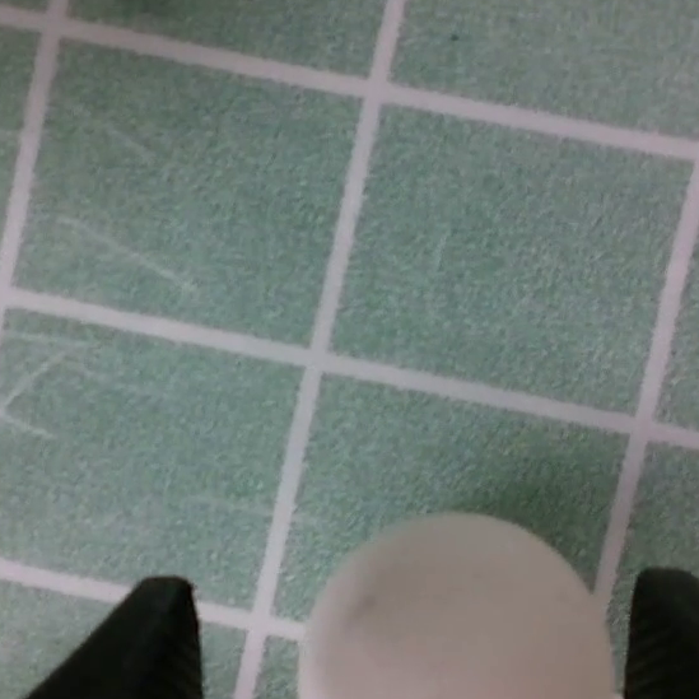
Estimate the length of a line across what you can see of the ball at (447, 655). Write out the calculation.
True span ≈ 3.8 cm
Opposite edges: (301, 655), (611, 655)
Span in the image = 611 − 301 = 310 px
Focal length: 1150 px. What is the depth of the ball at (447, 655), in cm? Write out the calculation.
Distance = focal length × true span ÷ span in the image = 1150 × 3.8 ÷ 310 = 14.1 cm
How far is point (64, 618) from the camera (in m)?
0.172
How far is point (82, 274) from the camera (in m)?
0.169
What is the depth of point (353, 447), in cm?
16.8
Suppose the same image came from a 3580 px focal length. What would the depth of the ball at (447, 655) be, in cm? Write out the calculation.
Distance = focal length × true span ÷ span in the image = 3580 × 3.8 ÷ 310 = 43.9 cm
